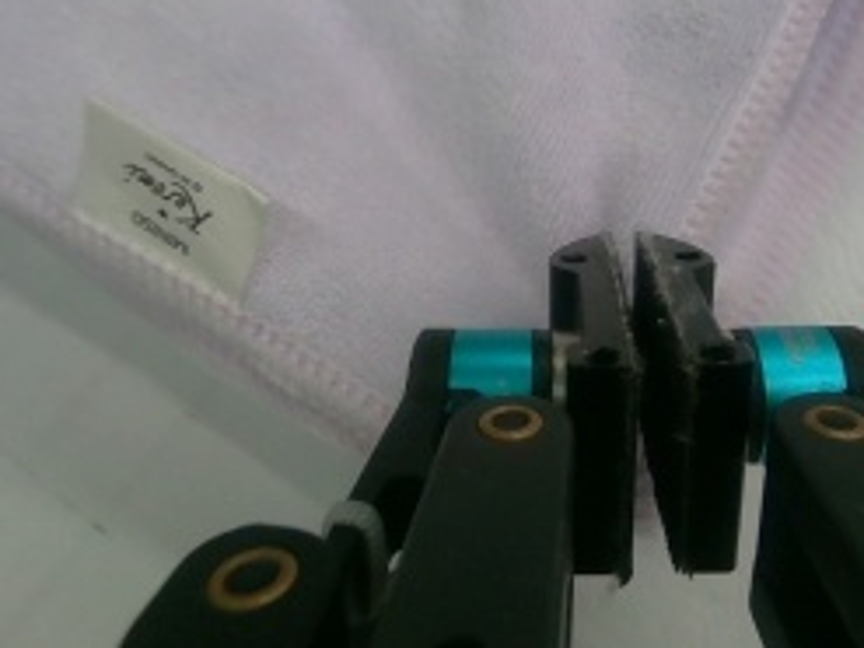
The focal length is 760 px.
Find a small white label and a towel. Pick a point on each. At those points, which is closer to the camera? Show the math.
Small white label: at (173, 197), depth ~ 15.0 cm
Towel: at (418, 26), depth ~ 17.1 cm
Comparison: 15.0 < 17.1
Closer to the camera: small white label
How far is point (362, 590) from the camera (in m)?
0.061
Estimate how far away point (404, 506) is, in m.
0.071
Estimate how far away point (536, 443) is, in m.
0.068
